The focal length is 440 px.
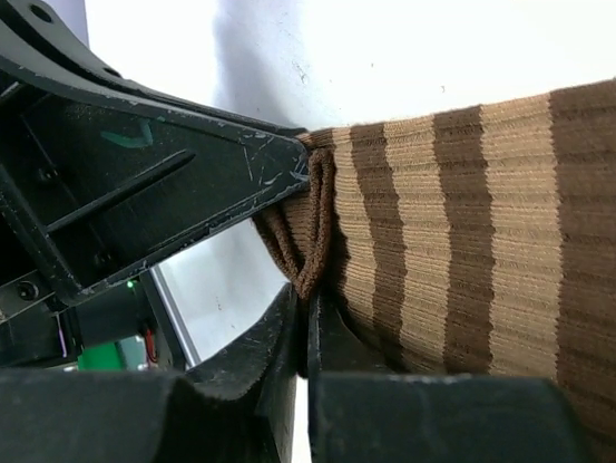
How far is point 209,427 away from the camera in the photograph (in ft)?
0.133

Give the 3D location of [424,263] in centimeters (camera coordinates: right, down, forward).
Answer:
(2.7, 0.7, 10.0)

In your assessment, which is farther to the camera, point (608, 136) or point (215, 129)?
point (215, 129)

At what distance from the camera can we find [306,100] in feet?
0.468

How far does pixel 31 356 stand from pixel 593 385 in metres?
0.389

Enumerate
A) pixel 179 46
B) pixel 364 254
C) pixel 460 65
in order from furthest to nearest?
pixel 179 46
pixel 364 254
pixel 460 65

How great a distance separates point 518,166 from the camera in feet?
0.252

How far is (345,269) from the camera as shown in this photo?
125 millimetres

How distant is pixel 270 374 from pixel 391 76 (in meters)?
0.076

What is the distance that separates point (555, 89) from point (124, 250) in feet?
0.423

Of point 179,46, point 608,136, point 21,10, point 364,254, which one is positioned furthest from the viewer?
point 179,46

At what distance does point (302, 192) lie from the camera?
0.135 meters

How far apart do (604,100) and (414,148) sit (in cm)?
3.9

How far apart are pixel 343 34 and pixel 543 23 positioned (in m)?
0.059

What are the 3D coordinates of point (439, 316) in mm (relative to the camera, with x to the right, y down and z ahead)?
(30, 19, 99)

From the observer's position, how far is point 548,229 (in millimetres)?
74

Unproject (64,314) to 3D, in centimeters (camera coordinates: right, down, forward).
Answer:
(-20.9, 7.1, 37.9)

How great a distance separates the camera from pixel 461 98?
9.2cm

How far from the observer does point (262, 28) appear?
159 millimetres

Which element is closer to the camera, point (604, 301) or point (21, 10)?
point (604, 301)

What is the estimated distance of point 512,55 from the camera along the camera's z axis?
0.080m

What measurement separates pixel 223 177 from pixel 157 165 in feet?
0.067

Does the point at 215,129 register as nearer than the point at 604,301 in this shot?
No
